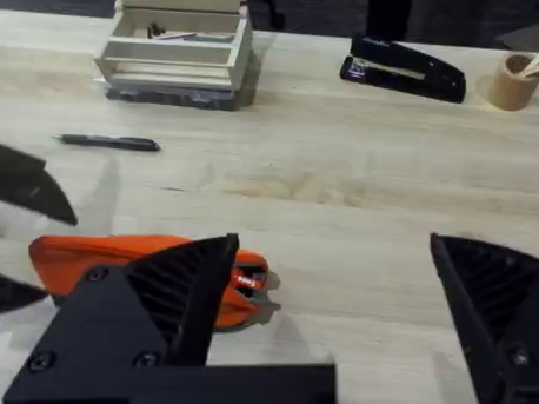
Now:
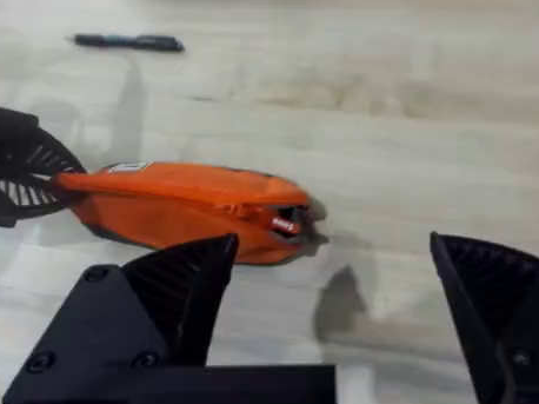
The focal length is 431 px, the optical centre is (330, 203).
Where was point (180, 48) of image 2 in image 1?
[157, 148]
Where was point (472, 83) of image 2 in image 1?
[398, 181]
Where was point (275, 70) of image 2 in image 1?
[239, 167]
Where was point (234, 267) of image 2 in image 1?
hidden
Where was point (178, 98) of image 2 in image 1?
[151, 187]
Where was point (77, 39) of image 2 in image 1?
[63, 138]
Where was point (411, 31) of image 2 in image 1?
[349, 143]
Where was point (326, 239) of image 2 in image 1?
[279, 306]
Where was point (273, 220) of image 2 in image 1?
[238, 278]
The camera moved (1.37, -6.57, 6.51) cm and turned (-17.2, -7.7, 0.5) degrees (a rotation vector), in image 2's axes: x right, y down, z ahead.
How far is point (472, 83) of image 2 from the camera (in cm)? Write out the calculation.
Match in image 1: (398, 181)
Lens distortion: small
Without the rotation = (398, 181) rotated by (17.2, 7.7, -0.5) degrees = (465, 41)
Disparity in y = 41 − 83 = -42 px
Pixels from centre = 41 − 203 = -162 px
Depth = (focal length × move down − pixels from centre × move ahead) ÷ disparity = (431 × (-6.57) − (-162) × 6.51) ÷ (-42) = (-2831.67 − (-1054.62)) ÷ (-42) = -1777.05 ÷ (-42) = 42.3 cm
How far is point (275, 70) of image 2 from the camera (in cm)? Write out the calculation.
Match in image 1: (239, 167)
Lens distortion: small
Without the rotation = (239, 167) rotated by (17.2, 7.7, -0.5) degrees = (293, 32)
Disparity in y = 32 − 70 = -38 px
Pixels from centre = 32 − 203 = -171 px
Depth = (focal length × move down − pixels from centre × move ahead) ÷ disparity = (431 × (-6.57) − (-171) × 6.51) ÷ (-38) = (-2831.67 − (-1113.21)) ÷ (-38) = -1718.46 ÷ (-38) = 45.2 cm
